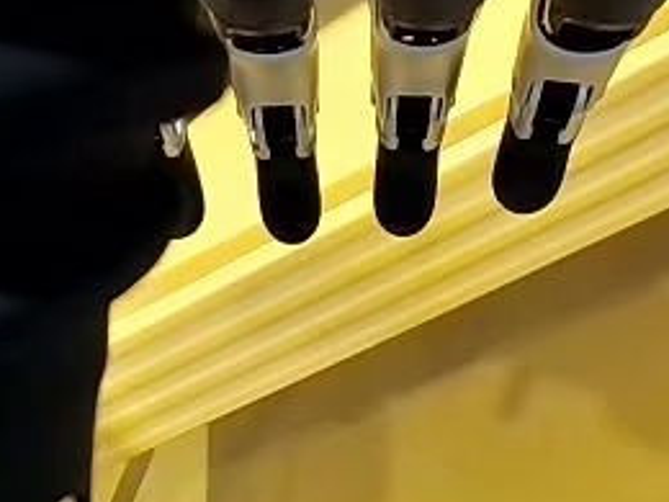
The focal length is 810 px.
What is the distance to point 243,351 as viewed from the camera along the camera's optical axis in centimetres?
20.3

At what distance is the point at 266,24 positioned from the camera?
0.125 metres

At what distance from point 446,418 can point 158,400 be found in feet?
1.279

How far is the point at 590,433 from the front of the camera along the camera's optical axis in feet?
1.633

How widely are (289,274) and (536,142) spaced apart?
0.219 feet

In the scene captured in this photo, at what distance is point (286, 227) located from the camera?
16.6cm

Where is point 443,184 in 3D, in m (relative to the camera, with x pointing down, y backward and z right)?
(-0.014, -0.176, 0.023)

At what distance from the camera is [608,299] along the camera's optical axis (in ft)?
1.828

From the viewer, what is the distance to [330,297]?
0.193 meters

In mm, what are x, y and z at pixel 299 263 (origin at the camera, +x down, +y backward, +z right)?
(3, -186, -8)

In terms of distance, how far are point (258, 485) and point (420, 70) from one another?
552mm

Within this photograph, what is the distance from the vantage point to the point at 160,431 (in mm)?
220

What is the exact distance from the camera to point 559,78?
5.14 inches

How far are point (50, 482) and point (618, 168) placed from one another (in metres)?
0.145

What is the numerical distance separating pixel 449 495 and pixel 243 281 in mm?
387

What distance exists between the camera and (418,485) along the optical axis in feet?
1.798

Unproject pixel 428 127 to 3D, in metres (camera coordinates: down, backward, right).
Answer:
(-0.021, -0.146, 0.017)

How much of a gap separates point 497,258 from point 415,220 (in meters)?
0.033
